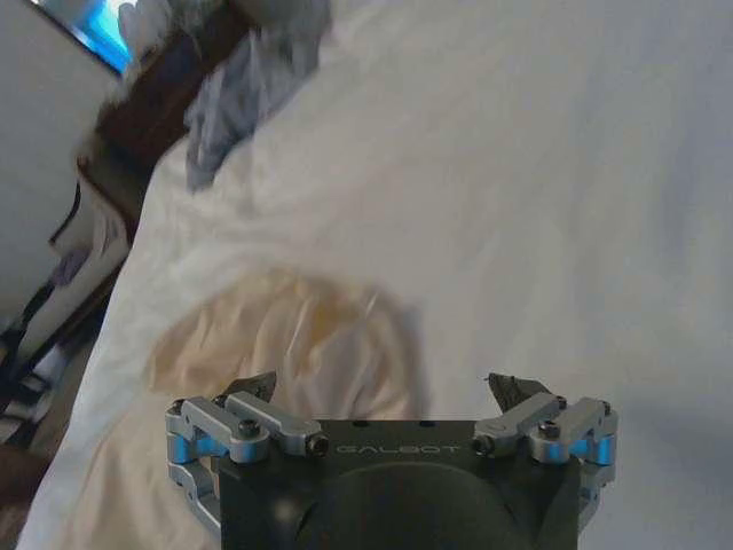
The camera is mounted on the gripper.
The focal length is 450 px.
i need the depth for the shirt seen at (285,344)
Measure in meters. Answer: 0.331m
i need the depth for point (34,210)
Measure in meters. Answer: 3.292m
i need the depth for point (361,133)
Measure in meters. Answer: 0.595m
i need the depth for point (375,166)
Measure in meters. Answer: 0.522m
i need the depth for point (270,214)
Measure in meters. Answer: 0.655m
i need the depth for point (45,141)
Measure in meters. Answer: 3.055m
